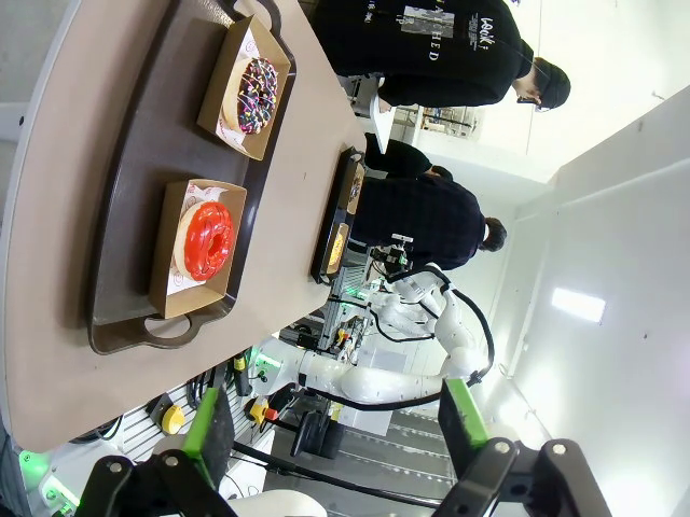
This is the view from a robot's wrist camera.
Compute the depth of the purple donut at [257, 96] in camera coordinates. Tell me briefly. 41.4 centimetres.
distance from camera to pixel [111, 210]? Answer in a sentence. It's roughly 28.0 centimetres from the lens.
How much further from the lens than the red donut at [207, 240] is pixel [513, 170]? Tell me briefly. Approximately 416.9 centimetres.
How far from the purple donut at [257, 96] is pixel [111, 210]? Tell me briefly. Roughly 22.1 centimetres in a straight line.
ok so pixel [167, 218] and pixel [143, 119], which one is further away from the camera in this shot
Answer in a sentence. The farther one is pixel [167, 218].
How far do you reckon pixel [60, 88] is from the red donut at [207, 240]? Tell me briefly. Around 23.1 centimetres, point to point.
